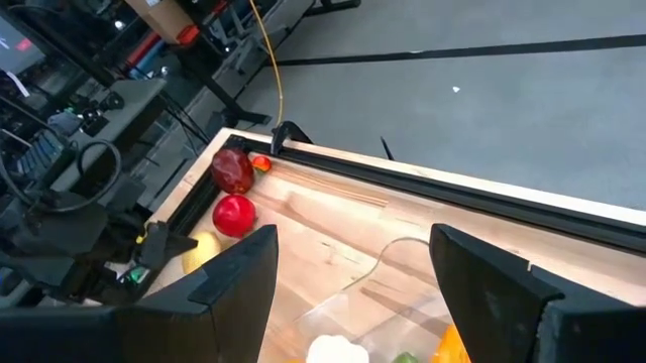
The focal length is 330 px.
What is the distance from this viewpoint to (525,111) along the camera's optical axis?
143.0 centimetres

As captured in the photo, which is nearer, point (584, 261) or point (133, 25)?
point (584, 261)

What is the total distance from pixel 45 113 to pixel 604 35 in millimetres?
3854

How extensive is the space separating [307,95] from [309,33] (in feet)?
3.20

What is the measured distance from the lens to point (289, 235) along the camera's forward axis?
506 mm

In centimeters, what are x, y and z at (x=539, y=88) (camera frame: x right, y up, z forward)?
(94.6, 42.9, 145.9)

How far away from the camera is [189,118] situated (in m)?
2.99

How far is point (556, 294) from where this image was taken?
2.41 inches

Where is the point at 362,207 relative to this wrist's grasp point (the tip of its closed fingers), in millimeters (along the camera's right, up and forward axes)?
(38, -15, 354)

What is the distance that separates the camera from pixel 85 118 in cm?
95.7

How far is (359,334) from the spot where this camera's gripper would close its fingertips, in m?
0.29

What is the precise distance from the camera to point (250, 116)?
2.63 m

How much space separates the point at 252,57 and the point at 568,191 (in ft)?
9.61

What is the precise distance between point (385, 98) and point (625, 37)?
1.10 metres

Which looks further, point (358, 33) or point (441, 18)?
point (358, 33)

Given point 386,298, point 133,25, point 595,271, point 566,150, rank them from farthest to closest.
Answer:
point 133,25 > point 566,150 > point 386,298 > point 595,271

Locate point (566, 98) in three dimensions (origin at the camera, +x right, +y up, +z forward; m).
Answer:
(0.997, 0.358, 1.360)

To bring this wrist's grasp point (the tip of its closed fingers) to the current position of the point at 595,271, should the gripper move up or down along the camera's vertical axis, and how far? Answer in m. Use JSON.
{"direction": "down", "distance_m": 0.059}

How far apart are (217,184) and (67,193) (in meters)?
0.30

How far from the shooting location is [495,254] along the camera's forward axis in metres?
0.08

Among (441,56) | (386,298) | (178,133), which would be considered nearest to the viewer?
(386,298)

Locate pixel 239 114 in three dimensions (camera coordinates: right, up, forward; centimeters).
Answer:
(-73.1, 57.0, 269.7)

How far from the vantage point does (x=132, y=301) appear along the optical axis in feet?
1.96

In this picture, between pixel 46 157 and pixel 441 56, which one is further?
pixel 441 56

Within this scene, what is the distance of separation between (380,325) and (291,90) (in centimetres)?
248.7

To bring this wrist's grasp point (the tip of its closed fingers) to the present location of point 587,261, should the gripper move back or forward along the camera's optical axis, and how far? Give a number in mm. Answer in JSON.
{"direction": "forward", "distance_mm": 184}

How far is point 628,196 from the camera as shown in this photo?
1049 mm
